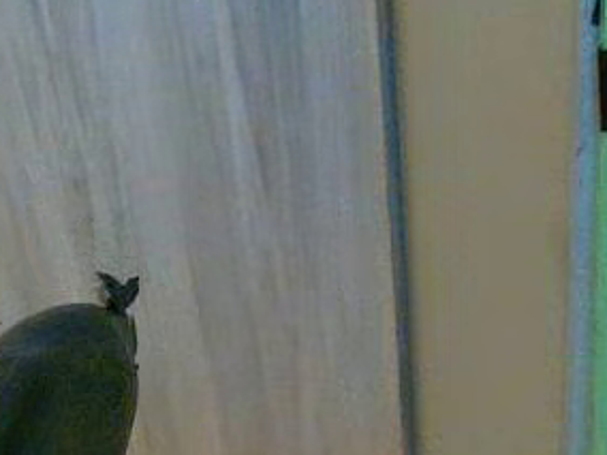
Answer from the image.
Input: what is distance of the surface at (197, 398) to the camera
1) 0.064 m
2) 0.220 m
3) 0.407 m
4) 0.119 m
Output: 3) 0.407 m
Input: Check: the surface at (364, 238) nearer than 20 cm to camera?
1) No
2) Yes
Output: 1) No
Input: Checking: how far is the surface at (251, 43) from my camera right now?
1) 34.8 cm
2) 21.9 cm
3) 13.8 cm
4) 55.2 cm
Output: 1) 34.8 cm
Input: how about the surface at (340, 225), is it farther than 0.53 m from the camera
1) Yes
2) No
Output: 2) No
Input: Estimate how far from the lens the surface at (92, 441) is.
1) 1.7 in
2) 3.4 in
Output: 2) 3.4 in
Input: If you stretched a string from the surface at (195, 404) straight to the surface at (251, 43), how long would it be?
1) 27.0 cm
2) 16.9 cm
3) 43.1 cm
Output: 2) 16.9 cm
